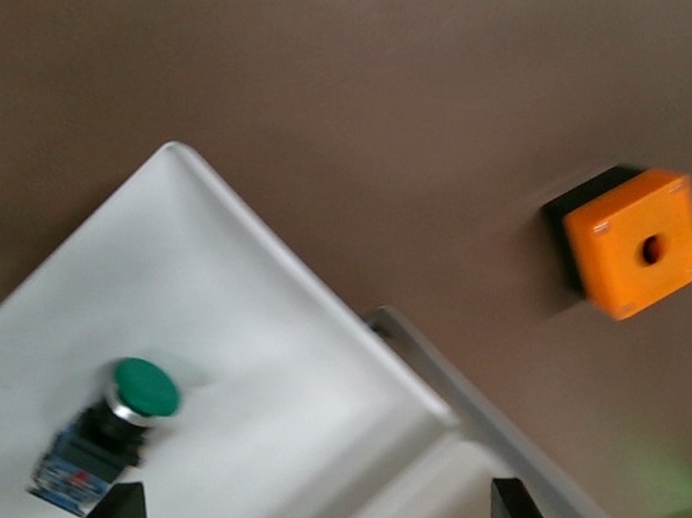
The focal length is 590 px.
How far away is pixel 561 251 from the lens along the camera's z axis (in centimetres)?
44.1

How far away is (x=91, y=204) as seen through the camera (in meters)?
0.359

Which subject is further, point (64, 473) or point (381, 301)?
point (381, 301)

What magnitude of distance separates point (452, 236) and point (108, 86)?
9.54 inches

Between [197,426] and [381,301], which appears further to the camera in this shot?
[381,301]

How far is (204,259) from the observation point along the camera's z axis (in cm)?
30.7

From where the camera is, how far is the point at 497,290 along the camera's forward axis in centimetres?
44.0

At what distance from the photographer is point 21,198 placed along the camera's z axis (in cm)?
34.8

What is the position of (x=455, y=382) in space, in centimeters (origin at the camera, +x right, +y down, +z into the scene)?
(6.0, 6.8, 31.8)

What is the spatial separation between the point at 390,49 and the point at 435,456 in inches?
9.79

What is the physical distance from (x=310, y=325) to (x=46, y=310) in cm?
13.6

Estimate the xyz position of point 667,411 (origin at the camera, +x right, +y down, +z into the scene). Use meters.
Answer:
(0.293, 0.139, 0.520)

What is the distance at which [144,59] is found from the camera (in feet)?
1.128

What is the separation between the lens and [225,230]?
0.304 meters

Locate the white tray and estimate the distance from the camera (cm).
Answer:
(248,366), 33.2 cm

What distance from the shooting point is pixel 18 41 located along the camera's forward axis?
1.070 feet

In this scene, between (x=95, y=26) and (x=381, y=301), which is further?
(x=381, y=301)

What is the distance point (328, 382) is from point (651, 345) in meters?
0.310
